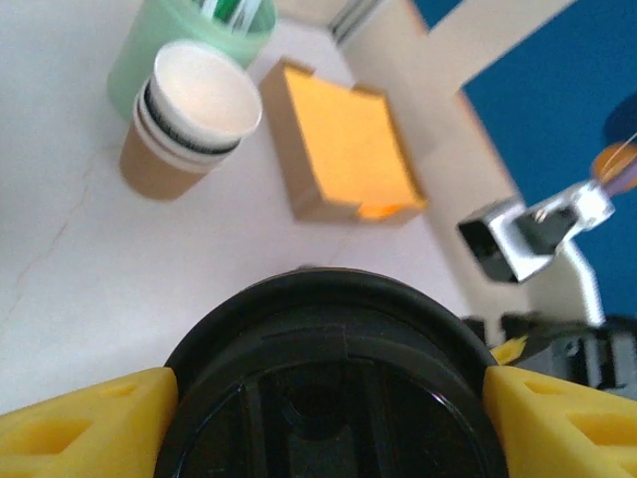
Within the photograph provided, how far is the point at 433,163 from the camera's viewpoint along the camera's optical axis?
2.434 ft

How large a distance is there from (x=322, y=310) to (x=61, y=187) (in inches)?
13.68

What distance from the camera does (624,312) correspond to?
58.4cm

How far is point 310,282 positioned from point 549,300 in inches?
7.09

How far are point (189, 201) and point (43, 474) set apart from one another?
0.394 metres

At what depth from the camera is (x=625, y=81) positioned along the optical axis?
21.36 inches

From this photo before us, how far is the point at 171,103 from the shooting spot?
29.7 centimetres

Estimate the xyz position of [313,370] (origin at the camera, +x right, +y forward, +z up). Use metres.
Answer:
(-0.001, 0.084, -0.026)

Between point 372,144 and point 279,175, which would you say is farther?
point 372,144

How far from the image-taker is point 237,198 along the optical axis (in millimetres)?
474

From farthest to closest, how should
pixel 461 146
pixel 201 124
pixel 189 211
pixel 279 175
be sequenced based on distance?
1. pixel 461 146
2. pixel 279 175
3. pixel 189 211
4. pixel 201 124

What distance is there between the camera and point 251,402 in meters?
0.083

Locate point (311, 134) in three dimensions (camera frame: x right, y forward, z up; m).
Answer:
(-0.009, 0.519, 0.127)

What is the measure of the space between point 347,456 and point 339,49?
0.837m

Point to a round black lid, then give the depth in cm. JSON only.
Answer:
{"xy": [323, 329], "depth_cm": 8.3}

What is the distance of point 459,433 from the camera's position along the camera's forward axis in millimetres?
82

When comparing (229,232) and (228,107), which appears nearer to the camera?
(228,107)

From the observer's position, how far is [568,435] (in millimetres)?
63
